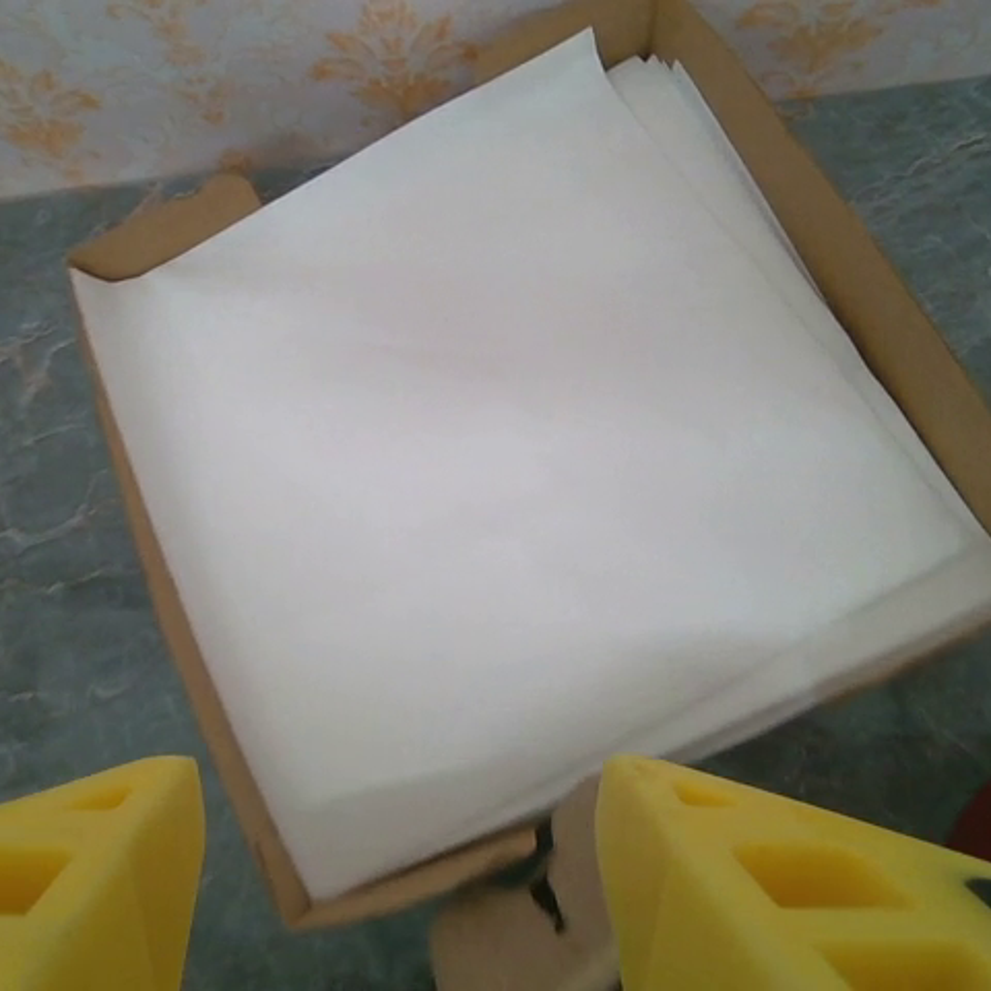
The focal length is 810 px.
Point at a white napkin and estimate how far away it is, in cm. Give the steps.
Pixel: (527, 480)
Edges: (187, 610), (825, 308)
Size in the image = √((825 − 187)² + (610 − 308)²) = 706 px
True size ≈ 20.2 cm
Depth = focal length × true size ÷ size in the image = 810 × 20.2 ÷ 706 = 23.2 cm
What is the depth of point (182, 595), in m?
0.22
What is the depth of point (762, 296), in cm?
23.8
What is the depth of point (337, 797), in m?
0.21
